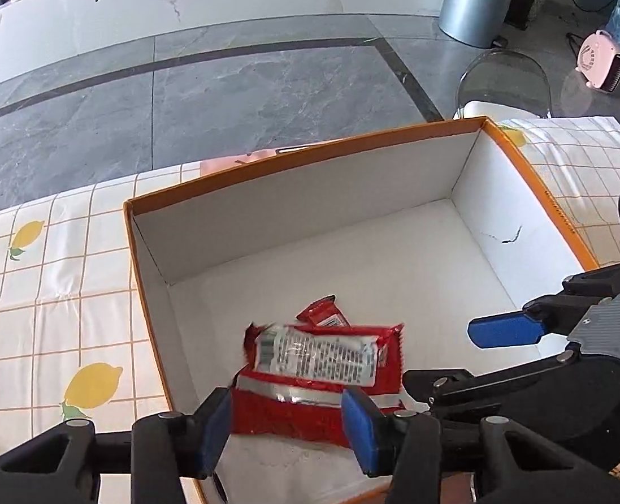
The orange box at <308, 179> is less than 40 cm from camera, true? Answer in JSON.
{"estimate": true}

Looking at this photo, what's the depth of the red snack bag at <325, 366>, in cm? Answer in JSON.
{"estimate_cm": 28}

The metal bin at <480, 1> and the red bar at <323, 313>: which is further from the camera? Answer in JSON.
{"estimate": "metal bin"}

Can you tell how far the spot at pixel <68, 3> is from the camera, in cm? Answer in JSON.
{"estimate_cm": 107}

